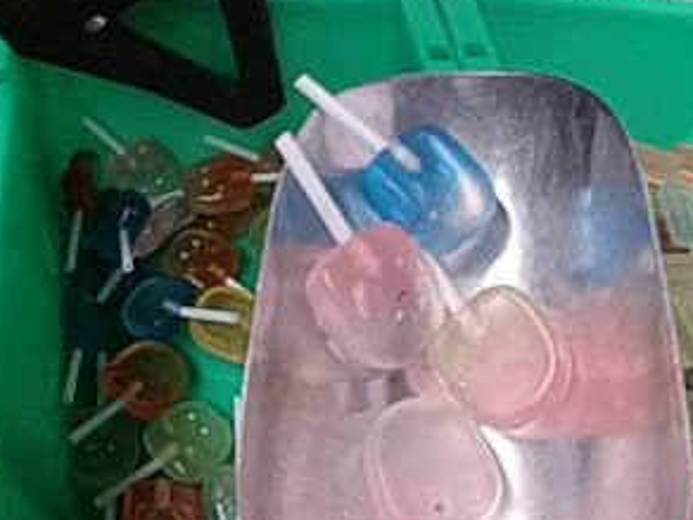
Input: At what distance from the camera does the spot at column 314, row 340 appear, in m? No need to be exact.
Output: approx. 0.10 meters
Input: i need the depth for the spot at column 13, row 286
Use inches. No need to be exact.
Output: approx. 7 inches
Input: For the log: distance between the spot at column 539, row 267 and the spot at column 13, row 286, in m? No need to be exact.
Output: approx. 0.12 meters
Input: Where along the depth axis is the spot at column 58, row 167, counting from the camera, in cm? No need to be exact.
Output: approx. 24 centimeters
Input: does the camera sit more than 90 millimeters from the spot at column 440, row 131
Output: yes
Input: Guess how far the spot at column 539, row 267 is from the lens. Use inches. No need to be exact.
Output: approx. 4 inches
